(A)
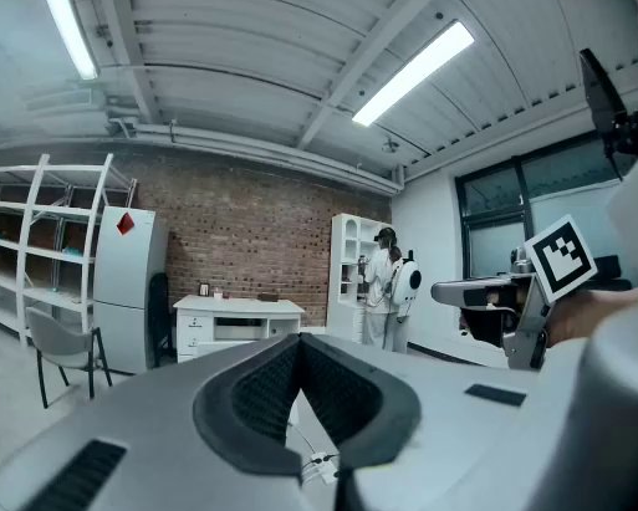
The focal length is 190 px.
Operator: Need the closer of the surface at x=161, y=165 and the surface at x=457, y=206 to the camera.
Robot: surface at x=161, y=165
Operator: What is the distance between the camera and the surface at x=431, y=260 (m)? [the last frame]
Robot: 2.51
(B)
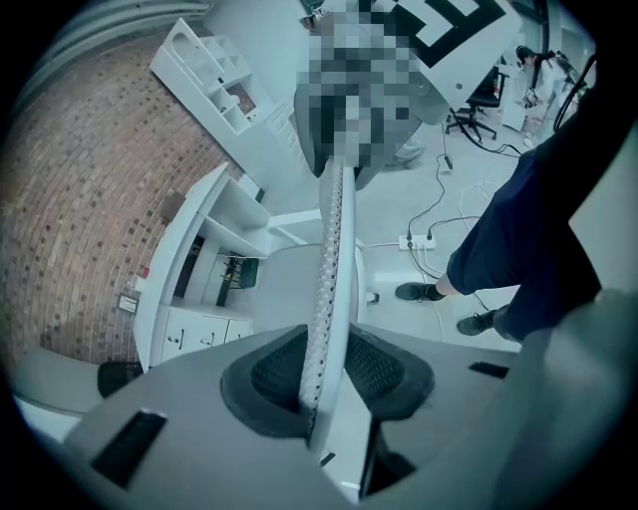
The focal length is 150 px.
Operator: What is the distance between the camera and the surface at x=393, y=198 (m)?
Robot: 1.02
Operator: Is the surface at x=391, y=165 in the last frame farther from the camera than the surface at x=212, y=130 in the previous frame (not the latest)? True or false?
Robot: False
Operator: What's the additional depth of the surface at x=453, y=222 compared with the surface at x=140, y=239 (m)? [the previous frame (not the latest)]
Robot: 1.11
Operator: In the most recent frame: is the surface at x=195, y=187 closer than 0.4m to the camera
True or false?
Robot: False
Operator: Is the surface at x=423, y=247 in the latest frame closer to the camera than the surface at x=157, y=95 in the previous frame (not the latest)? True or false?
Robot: True
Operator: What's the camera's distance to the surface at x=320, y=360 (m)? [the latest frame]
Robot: 0.08
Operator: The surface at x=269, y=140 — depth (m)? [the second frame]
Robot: 1.09
